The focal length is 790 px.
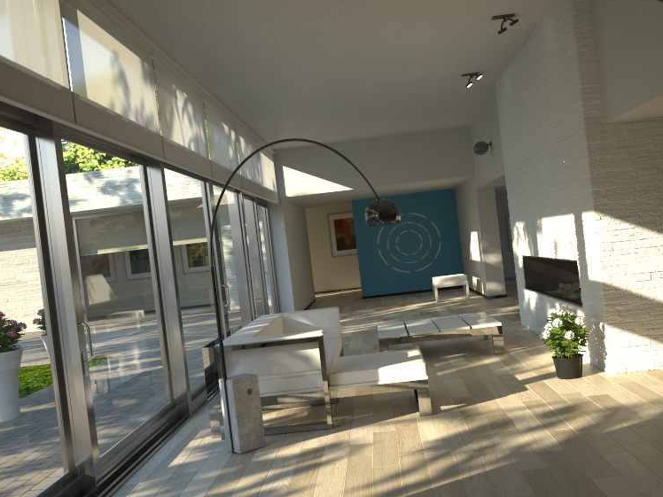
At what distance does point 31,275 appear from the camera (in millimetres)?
4261

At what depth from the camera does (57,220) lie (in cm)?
446

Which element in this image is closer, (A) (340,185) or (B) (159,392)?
(B) (159,392)

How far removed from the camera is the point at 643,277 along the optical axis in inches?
239

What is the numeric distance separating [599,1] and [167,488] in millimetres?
4585

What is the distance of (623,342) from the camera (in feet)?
20.0

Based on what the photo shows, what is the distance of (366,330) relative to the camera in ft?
36.3

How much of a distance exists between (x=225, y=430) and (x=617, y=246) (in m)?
3.31

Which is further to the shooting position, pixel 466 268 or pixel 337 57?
pixel 466 268

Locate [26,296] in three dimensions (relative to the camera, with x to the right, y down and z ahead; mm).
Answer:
(-1608, 253, 4166)

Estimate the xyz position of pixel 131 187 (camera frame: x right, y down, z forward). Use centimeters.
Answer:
(-150, -46, 593)

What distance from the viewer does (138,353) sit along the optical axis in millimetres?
5637

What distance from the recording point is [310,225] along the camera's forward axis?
69.7 feet

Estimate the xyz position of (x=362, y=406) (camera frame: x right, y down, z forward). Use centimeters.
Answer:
(24, 121, 600)

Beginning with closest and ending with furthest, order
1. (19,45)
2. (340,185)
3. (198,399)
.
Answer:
(19,45) < (198,399) < (340,185)

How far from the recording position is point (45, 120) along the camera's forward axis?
4458 mm

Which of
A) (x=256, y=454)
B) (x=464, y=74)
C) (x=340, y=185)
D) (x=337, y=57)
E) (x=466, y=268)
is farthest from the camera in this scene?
(x=466, y=268)

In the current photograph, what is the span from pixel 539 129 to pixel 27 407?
545 cm

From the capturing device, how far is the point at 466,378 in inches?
261

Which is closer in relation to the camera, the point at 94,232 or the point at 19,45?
the point at 19,45

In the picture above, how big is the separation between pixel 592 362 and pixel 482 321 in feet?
5.17

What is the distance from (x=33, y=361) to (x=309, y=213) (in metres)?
17.2

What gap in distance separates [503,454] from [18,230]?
2869 millimetres
